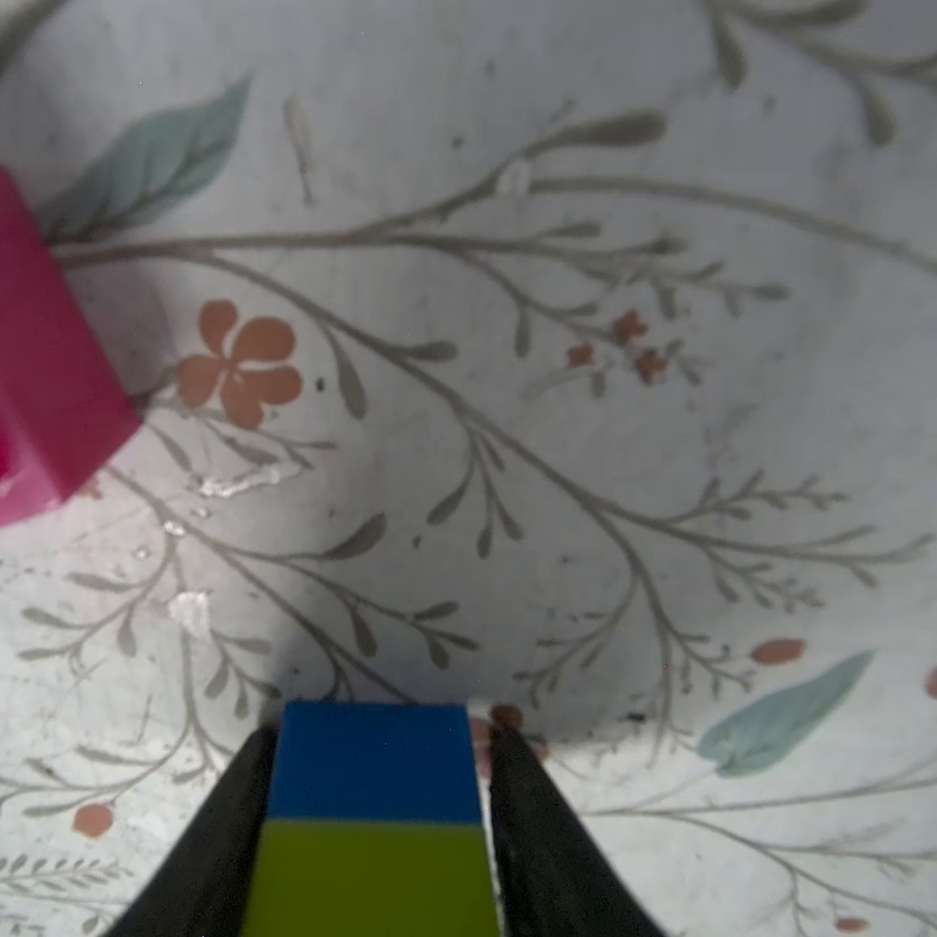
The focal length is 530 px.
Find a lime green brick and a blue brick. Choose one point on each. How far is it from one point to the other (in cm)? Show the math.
Lime green brick: at (347, 880), depth ≈ 6.9 cm
Blue brick: at (368, 763), depth ≈ 8.2 cm
Gap in the image plane ≈ 0.8 cm
Depth gap = 8.2 − 6.9 = 1.3 cm
Distance = √(gap in the image plane² + depth gap²) = √(0.8² + 1.3²) = 1.5 cm
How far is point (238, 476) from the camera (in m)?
0.07
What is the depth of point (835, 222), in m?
0.06
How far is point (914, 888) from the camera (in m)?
0.11
